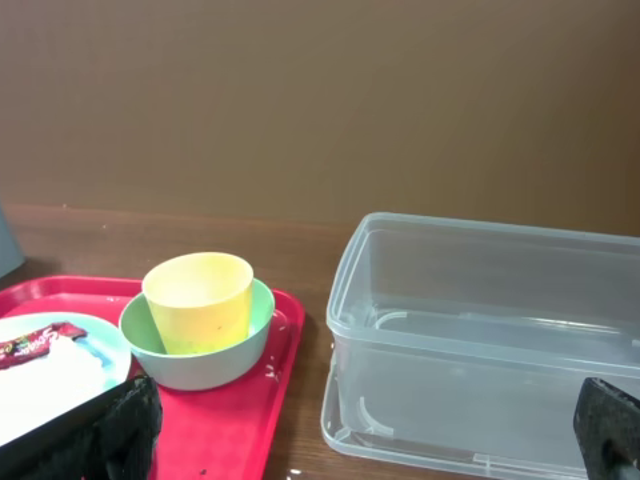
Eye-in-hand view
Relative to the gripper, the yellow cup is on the left.
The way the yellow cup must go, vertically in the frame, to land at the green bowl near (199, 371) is down.
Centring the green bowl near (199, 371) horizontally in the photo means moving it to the right.
